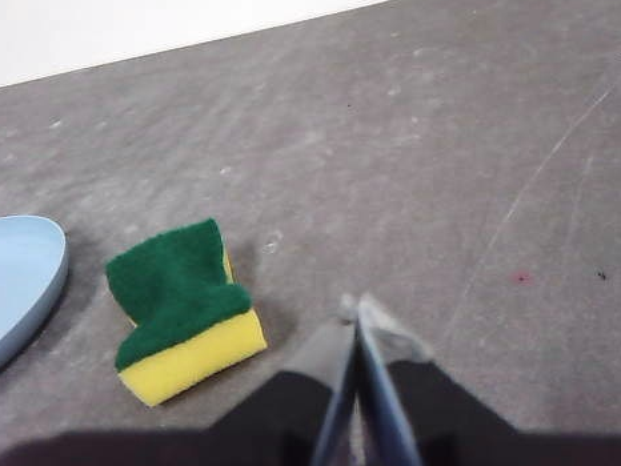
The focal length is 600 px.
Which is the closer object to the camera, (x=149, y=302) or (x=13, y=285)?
(x=149, y=302)

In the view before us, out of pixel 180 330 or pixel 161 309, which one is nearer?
pixel 180 330

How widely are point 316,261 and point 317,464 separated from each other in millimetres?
278

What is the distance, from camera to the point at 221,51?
77.1cm

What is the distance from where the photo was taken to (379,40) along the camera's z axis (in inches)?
24.98

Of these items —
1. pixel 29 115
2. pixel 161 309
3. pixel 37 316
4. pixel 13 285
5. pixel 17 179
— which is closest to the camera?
pixel 161 309

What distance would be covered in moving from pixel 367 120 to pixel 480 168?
13.3cm

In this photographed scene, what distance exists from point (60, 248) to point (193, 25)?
490 millimetres

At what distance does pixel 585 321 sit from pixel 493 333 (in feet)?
0.133

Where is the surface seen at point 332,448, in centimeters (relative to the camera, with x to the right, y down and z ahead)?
(0.4, 3.4, 9.6)

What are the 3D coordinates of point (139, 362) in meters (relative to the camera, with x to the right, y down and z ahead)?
(-0.079, 0.060, 0.291)

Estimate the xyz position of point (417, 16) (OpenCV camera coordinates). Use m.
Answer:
(0.121, -0.245, 0.659)

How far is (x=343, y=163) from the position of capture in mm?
444

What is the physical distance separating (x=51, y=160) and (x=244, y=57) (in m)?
0.247

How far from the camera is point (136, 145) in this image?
23.30 inches

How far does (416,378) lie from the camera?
9.4 centimetres

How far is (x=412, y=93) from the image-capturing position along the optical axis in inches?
19.85

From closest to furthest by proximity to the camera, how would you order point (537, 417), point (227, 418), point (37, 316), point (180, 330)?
point (227, 418)
point (537, 417)
point (180, 330)
point (37, 316)

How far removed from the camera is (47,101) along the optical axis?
0.805m

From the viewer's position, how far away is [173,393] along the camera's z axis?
30.3cm

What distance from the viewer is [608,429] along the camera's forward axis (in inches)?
8.78

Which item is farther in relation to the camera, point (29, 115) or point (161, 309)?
point (29, 115)

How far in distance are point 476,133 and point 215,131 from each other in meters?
0.253
